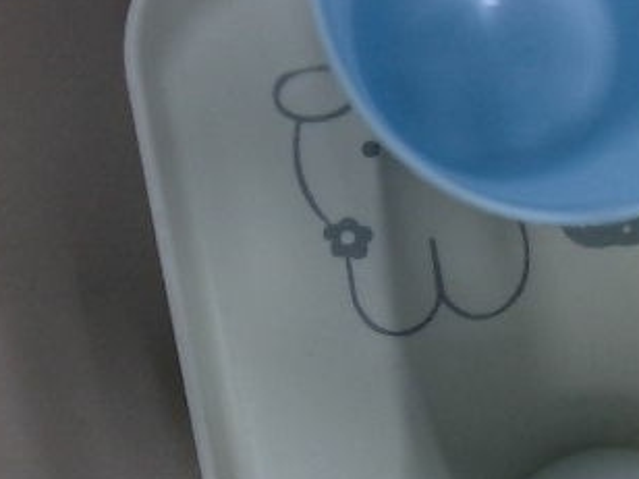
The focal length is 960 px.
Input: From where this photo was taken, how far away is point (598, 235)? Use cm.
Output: It's about 21.6 cm away.
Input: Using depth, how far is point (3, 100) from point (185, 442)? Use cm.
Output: About 8.5 cm, straight-line.
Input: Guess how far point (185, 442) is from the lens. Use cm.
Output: Maybe 22.0 cm.
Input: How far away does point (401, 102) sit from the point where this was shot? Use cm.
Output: Estimated at 20.9 cm.
